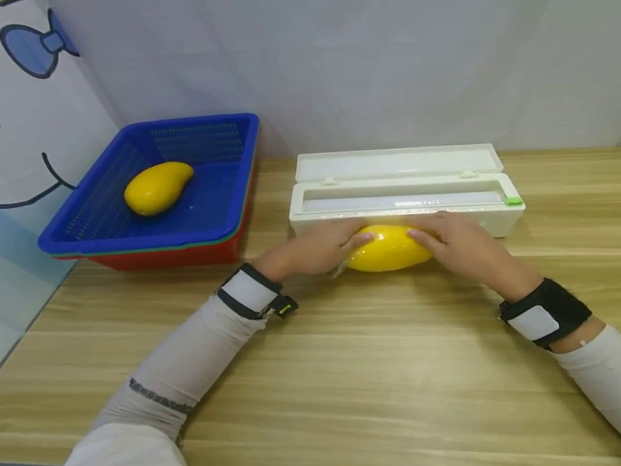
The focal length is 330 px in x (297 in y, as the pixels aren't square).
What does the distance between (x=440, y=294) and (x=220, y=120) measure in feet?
1.762

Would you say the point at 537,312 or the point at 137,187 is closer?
the point at 537,312

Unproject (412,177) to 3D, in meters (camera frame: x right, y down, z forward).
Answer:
(0.166, -0.099, 0.523)

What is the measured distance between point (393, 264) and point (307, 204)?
0.178m

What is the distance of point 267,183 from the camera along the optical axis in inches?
26.42

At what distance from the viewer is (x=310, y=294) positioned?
48.1 centimetres

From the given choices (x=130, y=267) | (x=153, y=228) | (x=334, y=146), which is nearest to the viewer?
(x=130, y=267)

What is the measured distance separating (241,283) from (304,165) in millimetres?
276

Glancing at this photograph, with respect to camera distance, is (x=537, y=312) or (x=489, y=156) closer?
(x=537, y=312)

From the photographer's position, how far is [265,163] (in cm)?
71.9

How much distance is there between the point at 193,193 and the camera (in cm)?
66.9

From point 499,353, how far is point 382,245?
0.675 feet

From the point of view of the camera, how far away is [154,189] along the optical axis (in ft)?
1.958

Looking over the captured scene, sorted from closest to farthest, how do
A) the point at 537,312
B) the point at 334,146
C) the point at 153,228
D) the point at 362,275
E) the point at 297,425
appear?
the point at 537,312 < the point at 297,425 < the point at 362,275 < the point at 153,228 < the point at 334,146

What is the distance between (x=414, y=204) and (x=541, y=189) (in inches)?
10.99

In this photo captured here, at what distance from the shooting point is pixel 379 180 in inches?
20.87

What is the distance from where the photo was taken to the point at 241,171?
1.689 ft

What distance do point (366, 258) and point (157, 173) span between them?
428mm

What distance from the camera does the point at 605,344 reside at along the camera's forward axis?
29.1cm

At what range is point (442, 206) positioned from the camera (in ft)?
1.560

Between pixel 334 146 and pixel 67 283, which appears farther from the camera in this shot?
pixel 334 146

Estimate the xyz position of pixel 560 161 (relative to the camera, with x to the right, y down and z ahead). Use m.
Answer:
(0.489, -0.155, 0.610)

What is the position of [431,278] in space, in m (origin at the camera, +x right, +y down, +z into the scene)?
(0.178, 0.075, 0.470)
